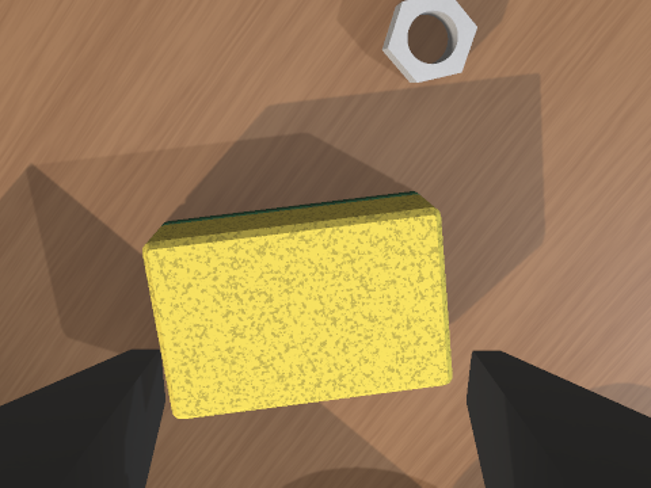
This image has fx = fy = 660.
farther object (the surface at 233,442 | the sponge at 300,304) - the surface at 233,442
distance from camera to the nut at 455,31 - 0.215 metres
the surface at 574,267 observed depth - 0.248 metres
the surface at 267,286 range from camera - 0.206 metres
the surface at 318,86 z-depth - 0.227 metres
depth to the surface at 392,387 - 0.217 metres
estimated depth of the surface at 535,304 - 0.251 metres
